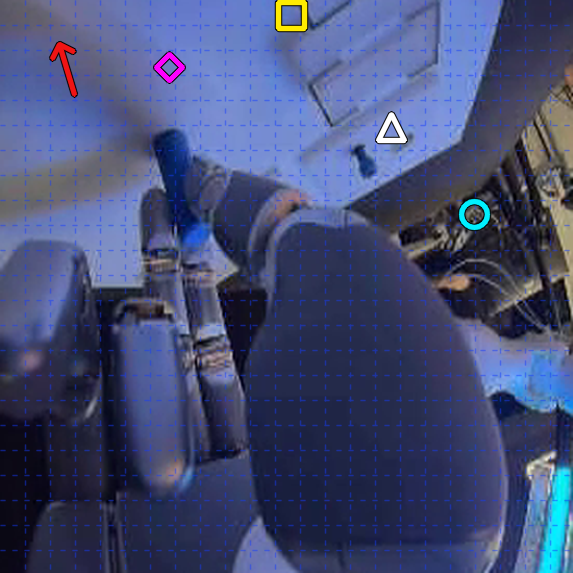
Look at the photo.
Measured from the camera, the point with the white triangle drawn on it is 0.201 meters away.
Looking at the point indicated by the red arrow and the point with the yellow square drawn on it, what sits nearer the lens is the point indicated by the red arrow.
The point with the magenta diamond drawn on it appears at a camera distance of 0.097 meters.
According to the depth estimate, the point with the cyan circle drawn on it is 1.271 meters from the camera.
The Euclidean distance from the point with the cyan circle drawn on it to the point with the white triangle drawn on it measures 1.416 meters.
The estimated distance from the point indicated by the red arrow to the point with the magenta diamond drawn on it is 0.046 meters.
